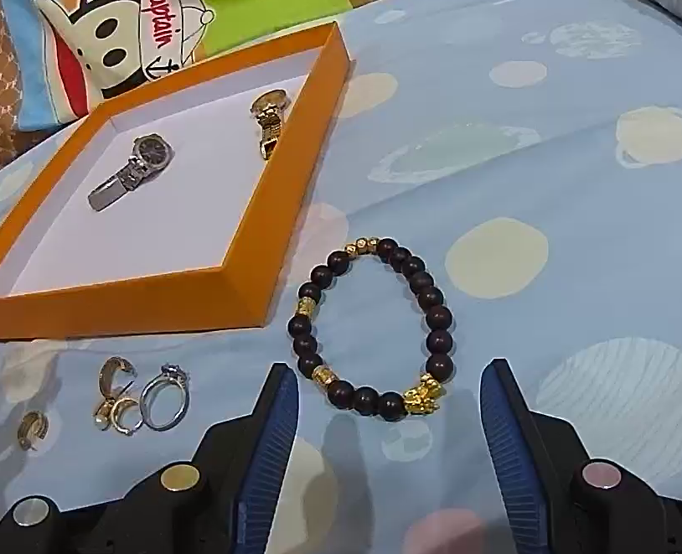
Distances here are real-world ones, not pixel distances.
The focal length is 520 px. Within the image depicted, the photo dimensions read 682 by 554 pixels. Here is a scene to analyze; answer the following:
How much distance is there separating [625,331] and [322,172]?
151 millimetres

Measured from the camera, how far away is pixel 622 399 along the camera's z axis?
11.9 centimetres

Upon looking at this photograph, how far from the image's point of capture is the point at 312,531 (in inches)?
5.06

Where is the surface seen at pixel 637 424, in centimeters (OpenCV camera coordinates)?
(7.4, 3.9, 11.4)

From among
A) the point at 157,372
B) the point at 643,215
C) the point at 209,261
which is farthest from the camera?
the point at 209,261

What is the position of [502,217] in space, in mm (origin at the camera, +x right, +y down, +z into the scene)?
(57, -21, 178)

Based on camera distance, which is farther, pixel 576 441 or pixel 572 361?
pixel 572 361

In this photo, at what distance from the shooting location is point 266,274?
0.626ft

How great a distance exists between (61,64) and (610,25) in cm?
54.9

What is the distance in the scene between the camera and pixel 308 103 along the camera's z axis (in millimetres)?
242

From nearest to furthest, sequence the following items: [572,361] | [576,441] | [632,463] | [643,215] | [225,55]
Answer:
[576,441]
[632,463]
[572,361]
[643,215]
[225,55]

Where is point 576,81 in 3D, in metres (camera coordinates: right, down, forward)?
(0.110, -0.092, 0.216)

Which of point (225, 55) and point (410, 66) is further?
point (225, 55)

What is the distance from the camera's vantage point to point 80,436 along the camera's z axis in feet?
0.599

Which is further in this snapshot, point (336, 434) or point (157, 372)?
point (157, 372)

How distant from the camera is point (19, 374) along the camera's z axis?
0.737 ft

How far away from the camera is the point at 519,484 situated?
82mm

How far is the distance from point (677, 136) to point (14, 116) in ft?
2.147

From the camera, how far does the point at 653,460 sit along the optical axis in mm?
106

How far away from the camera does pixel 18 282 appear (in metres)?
0.284

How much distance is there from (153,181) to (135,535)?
0.263 metres

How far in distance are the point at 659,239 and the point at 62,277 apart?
0.287 m

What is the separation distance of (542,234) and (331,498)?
0.108 metres
